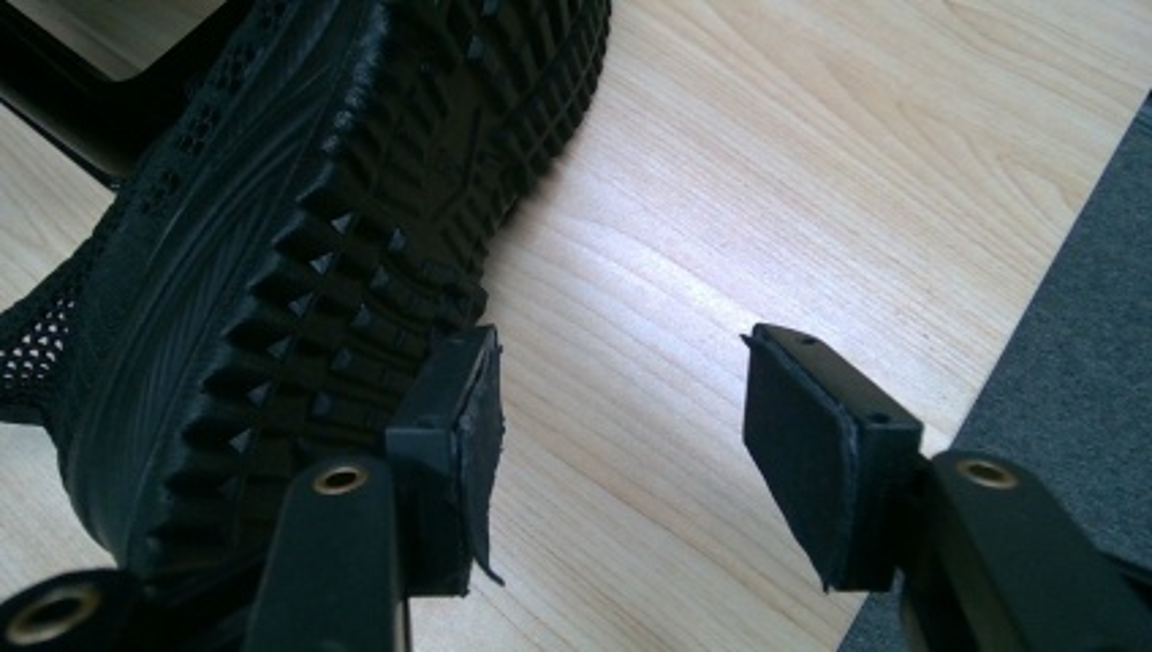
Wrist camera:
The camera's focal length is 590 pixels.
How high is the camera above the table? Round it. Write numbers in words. Seven inches.
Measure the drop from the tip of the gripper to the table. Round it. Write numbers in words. Three inches.
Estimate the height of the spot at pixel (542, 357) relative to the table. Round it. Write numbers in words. Zero inches.
